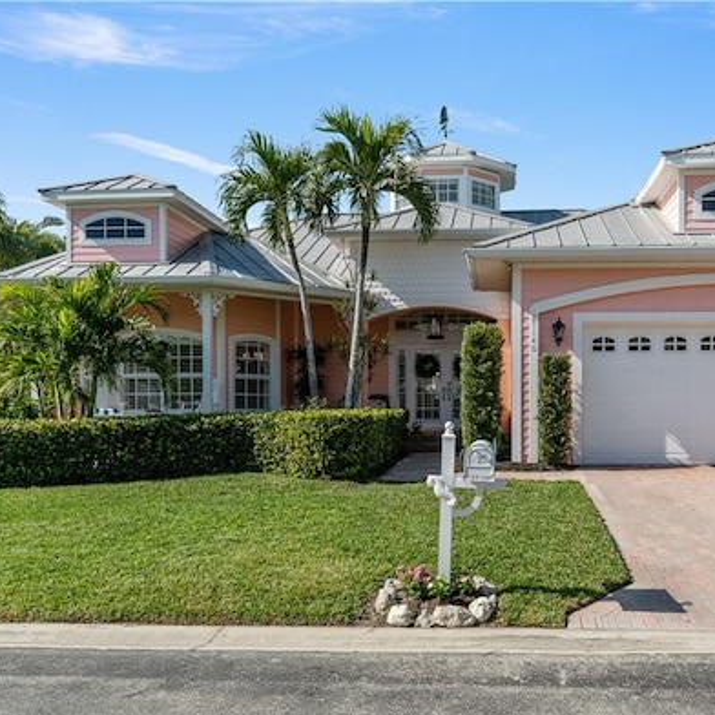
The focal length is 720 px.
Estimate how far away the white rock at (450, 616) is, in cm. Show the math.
Edge pixels: (429, 619), (475, 619)
True size ~ 34.2 cm
Size in the image = 475 - 429 = 46 px
Depth = focal length * true size / size in the image = 720 * 34.2 / 46 = 535.3 cm
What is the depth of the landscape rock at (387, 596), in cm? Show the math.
Edge pixels: (393, 578), (380, 615)
True size ~ 30.9 cm
Size in the image = sqrt((393 - 380)**2 + (615 - 578)**2) = 39 px
Depth = focal length * true size / size in the image = 720 * 30.9 / 39 = 570.5 cm
